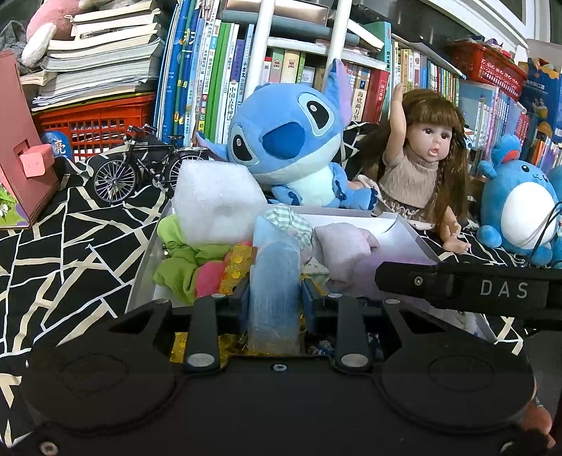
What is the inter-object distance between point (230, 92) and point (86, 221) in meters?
0.268

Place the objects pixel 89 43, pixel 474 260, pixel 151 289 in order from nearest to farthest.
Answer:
pixel 151 289 → pixel 89 43 → pixel 474 260

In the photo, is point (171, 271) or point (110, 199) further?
point (110, 199)

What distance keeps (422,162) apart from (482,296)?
304 mm

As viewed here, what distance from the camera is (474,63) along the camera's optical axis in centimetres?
38.9

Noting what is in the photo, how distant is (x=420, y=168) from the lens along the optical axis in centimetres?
33.8

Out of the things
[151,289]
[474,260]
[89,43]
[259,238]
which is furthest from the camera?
[474,260]

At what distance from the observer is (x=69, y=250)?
0.688ft

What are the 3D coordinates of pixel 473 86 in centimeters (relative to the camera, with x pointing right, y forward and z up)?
(45.1, 42.3, 31.3)

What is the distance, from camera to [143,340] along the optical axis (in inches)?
2.47

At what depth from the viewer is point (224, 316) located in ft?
0.307

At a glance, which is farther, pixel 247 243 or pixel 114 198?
pixel 114 198

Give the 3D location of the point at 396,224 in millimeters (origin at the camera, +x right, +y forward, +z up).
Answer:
(158, 330, -4)

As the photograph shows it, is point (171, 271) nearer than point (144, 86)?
Yes

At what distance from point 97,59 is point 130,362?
0.377 metres

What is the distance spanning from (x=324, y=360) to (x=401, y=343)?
0.89 inches

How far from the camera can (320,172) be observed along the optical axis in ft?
1.027

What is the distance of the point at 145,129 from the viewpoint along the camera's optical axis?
0.312m

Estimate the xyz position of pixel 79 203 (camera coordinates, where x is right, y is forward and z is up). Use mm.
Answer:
(-278, 287, 24)

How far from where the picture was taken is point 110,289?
18.9 centimetres

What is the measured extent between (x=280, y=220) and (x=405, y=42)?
1.392 feet

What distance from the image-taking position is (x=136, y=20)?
0.246 m

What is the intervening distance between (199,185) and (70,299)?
0.154 metres
